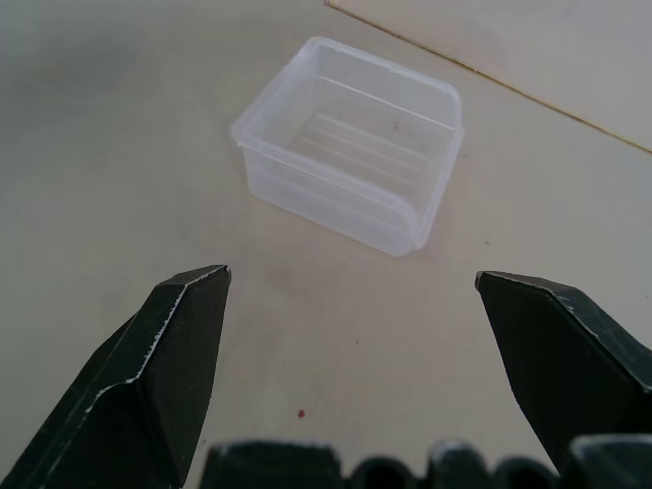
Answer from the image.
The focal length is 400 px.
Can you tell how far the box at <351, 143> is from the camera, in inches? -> 10.6in
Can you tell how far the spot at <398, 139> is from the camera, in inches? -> 10.9in
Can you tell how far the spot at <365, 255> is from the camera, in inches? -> 8.8in
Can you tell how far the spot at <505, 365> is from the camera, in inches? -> 3.5in
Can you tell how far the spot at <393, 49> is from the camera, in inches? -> 13.6in
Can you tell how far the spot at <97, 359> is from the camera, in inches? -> 2.5in
